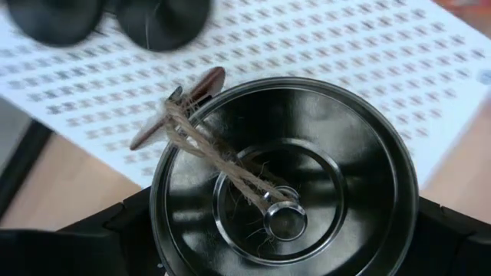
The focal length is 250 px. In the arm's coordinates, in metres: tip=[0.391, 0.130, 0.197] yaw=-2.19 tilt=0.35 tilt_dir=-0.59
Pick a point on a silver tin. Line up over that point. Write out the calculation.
Silver tin: pixel (284, 176)
Where the gripper would land: (270, 183)
Offset right in the image ≈ 0.003 m
Offset up in the image ≈ 0.007 m
Image right, in the arm's axes = (cos(yaw), sin(yaw)) = (cos(-2.19), sin(-2.19)) = (-0.580, -0.814)
Image up, in the arm's axes = (-sin(yaw), cos(yaw)) = (0.814, -0.580)
Move = offset right * image right + offset up * image up = 0.003 * (-0.580, -0.814) + 0.007 * (0.814, -0.580) = (0.004, -0.007) m
Target = tip + move = (0.391, 0.130) + (0.004, -0.007) = (0.395, 0.123) m
Length of the move = sqrt(0.004^2 + (-0.007)^2) = 0.008 m
Lined up already (within 0.02 m)? 0.008 < 0.02, so yes
